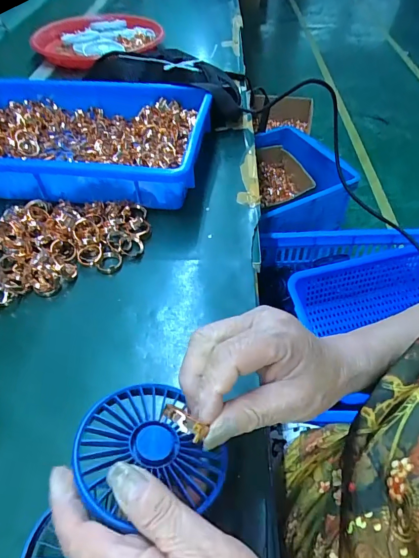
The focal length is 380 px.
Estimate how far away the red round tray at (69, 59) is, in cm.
76.3
